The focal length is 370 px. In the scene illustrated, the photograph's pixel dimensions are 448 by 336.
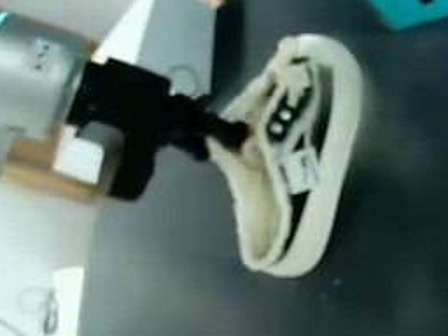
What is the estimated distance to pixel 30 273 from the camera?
1.41 m

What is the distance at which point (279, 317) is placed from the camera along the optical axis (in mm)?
340

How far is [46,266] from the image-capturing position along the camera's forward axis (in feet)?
4.79

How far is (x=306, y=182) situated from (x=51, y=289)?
4.880 ft

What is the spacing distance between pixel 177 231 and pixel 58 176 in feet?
3.67

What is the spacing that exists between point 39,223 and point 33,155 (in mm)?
308

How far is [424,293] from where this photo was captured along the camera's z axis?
24.1cm

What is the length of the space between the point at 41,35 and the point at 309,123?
23.8cm

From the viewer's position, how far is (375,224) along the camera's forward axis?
300 millimetres

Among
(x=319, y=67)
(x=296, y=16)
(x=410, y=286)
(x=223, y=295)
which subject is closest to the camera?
(x=410, y=286)

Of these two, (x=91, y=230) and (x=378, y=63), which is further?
(x=91, y=230)

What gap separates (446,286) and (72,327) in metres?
1.24

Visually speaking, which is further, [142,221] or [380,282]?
[142,221]

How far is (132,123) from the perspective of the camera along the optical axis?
293 mm

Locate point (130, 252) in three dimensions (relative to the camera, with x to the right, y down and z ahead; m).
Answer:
(-0.169, 0.148, 0.640)

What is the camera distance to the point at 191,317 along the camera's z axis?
444 millimetres

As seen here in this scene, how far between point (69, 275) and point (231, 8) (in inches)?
44.67

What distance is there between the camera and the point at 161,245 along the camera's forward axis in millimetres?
562

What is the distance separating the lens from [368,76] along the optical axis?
36.6 centimetres

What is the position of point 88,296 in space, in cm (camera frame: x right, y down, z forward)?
(-30.3, 27.3, 74.6)

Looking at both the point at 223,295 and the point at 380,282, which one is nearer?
the point at 380,282

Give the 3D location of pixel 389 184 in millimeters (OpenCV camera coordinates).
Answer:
(144, 10, 303)

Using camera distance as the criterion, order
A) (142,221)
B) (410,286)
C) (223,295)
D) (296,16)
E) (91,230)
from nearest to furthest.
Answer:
(410,286) → (223,295) → (296,16) → (142,221) → (91,230)
